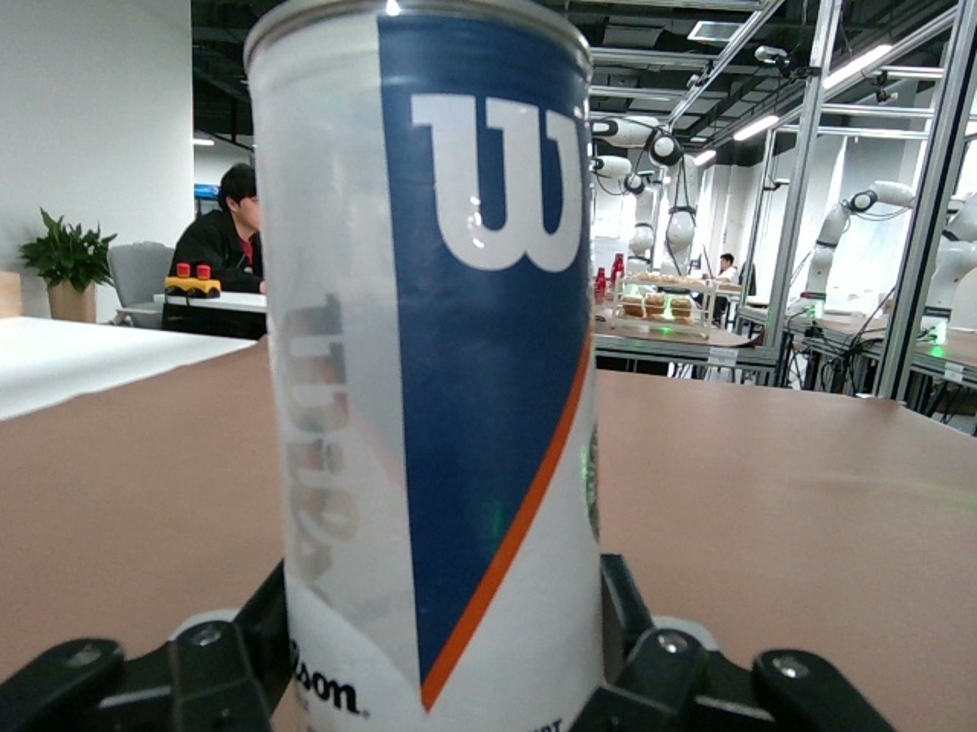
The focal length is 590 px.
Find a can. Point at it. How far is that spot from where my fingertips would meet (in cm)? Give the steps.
Where the fingertips would meet: pixel (456, 596), depth ~ 16.4 cm
Can: pixel (435, 366), depth ~ 10.5 cm
Forward = object depth - fingertip depth = 10.5 - 16.4 = -5.9 cm
Right of the fingertips ~ 0.0 cm
Down from the fingertips ~ -6.3 cm
Straight-line distance = sqrt(forward**2 + right**2 + down**2) = sqrt((-5.9)**2 + 0.0**2 + (-6.3)**2) = 8.6 cm
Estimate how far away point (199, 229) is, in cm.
232.7
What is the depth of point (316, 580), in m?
0.114
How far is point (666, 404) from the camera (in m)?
0.908
